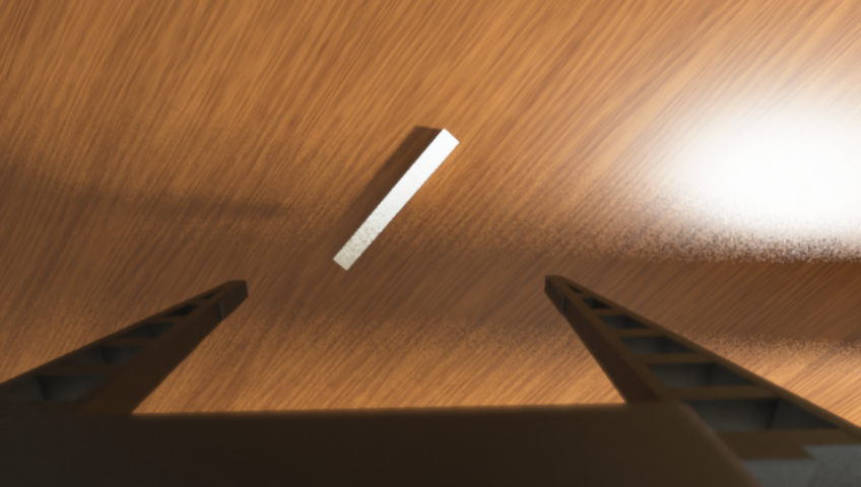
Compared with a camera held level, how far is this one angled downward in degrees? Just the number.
74
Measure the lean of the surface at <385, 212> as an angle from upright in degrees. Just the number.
90
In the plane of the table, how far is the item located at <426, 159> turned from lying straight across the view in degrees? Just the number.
49
